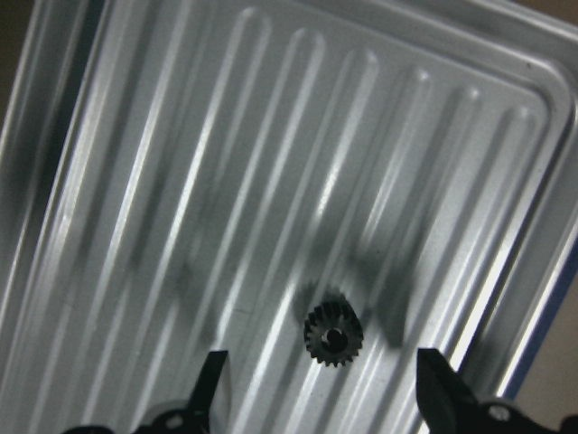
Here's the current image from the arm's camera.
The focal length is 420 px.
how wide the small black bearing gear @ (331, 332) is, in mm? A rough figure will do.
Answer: ~21 millimeters.
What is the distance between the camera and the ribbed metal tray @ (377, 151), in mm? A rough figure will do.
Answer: ~155 millimeters.
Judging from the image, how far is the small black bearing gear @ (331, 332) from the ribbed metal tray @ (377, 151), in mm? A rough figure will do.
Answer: ~69 millimeters.
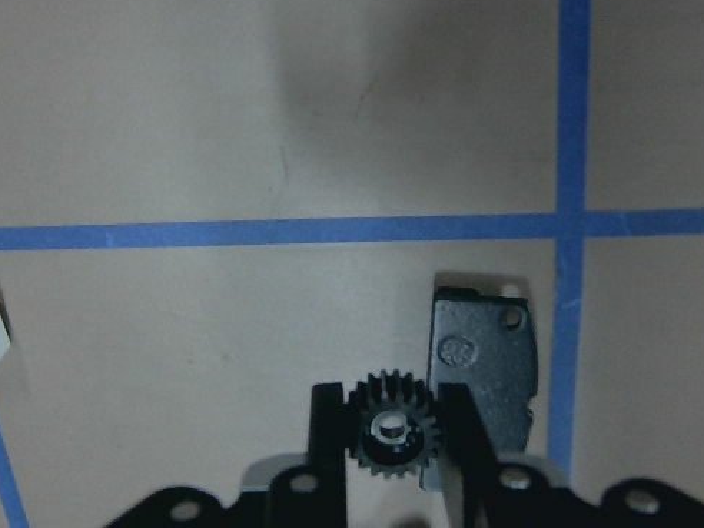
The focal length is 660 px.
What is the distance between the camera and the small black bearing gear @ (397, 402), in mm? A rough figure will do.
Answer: ~148 millimeters.
